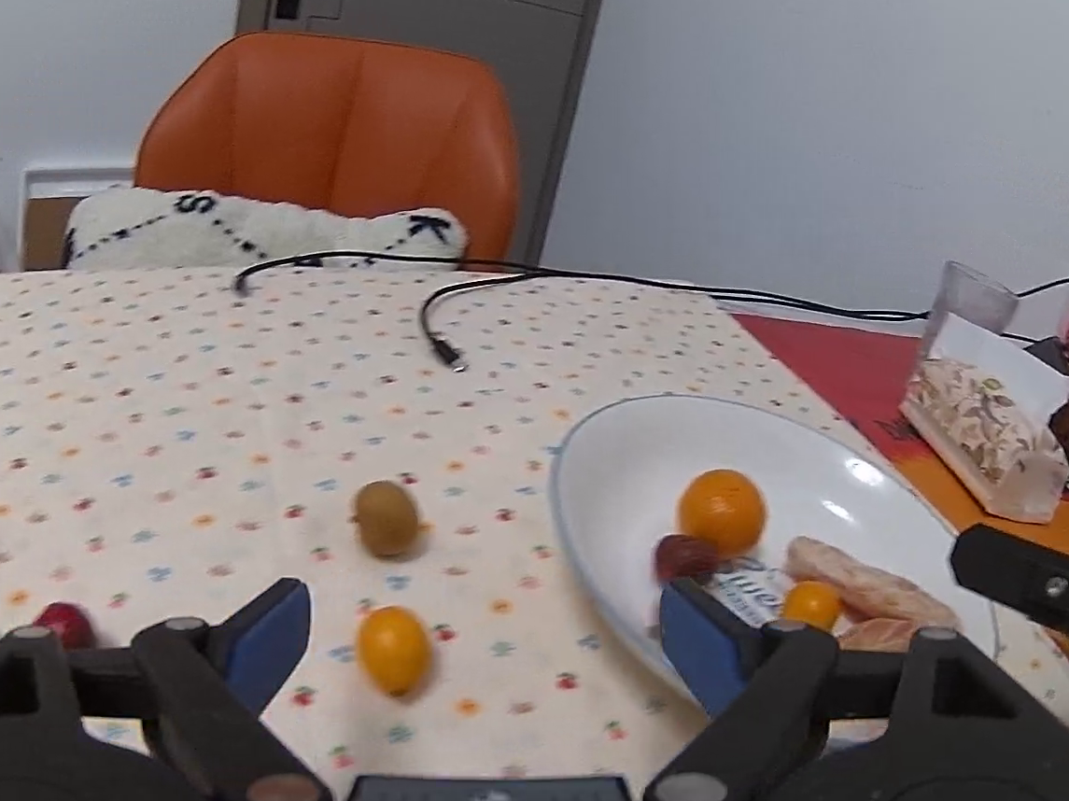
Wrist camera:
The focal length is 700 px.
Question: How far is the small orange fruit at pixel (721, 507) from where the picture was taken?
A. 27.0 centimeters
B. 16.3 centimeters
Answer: A

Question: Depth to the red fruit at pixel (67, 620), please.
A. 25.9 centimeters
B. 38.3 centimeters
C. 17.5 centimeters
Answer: C

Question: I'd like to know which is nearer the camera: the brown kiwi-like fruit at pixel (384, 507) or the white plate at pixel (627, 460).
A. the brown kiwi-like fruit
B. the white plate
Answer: A

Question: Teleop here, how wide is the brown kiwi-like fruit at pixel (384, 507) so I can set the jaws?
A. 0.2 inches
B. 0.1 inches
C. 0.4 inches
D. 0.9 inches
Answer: D

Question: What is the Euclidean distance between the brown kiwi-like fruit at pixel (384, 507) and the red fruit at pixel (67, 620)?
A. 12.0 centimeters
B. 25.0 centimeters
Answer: A

